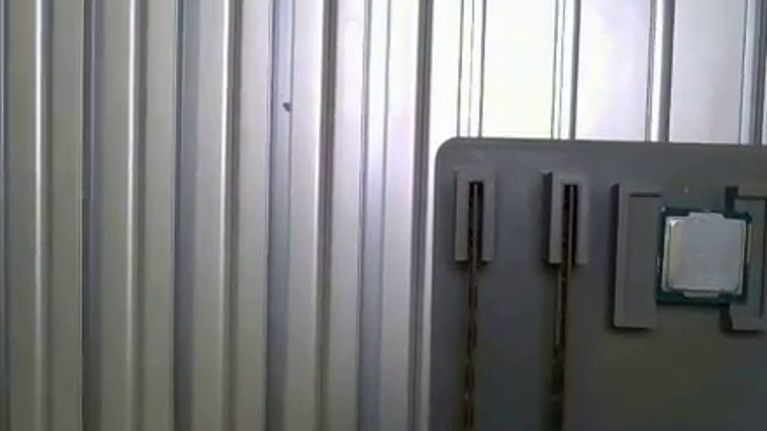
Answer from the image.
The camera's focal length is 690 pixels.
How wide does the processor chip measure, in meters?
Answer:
0.034 m
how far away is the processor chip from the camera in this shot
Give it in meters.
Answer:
0.271 m
